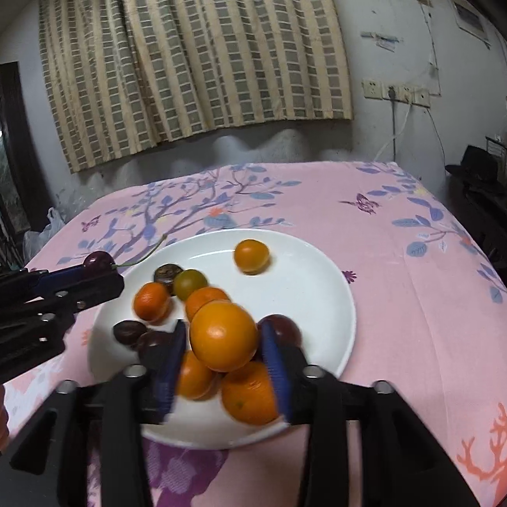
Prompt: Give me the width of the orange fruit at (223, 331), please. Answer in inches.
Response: 1.4 inches

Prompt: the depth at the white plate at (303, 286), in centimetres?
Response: 24.0 centimetres

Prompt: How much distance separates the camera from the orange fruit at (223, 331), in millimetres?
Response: 108 millimetres

